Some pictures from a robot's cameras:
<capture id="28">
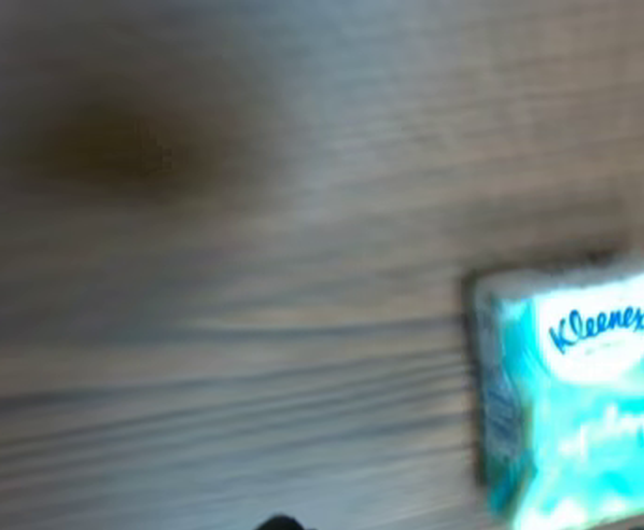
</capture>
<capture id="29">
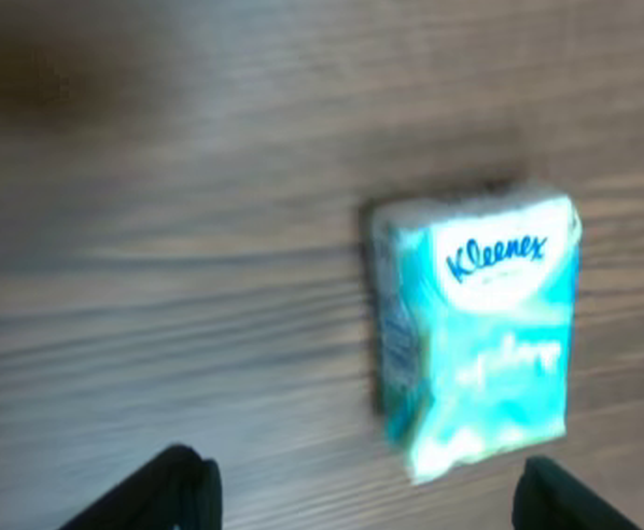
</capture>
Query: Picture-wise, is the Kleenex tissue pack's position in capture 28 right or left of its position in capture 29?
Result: Right
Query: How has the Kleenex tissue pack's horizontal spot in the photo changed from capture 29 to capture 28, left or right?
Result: Right
